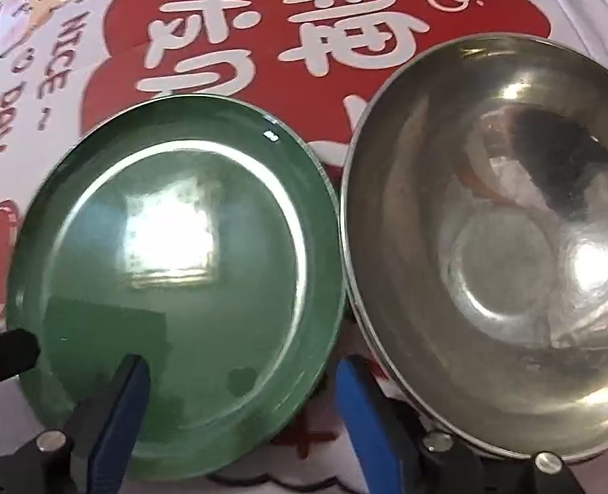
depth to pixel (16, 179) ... 0.22 m
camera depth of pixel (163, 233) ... 0.17 m
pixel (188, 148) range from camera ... 0.18 m
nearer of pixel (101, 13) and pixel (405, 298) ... Pixel (405, 298)
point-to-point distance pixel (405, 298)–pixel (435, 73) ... 0.08 m
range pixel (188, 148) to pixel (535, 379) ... 0.18 m
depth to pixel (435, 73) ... 0.14 m
